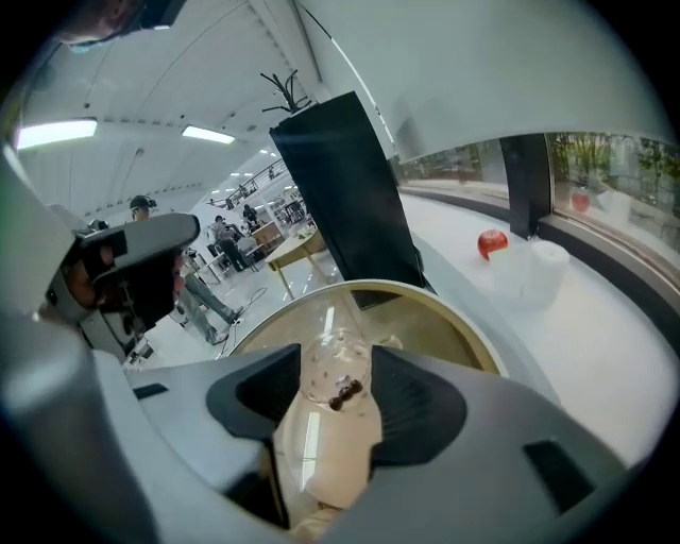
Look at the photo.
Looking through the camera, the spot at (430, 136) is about 18.7in away.
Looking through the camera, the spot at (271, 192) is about 144.9in away.
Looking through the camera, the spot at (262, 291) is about 81.1in away.
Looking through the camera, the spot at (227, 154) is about 97.4in away.
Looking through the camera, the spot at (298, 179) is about 23.7in away.
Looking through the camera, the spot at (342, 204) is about 26.1in away.
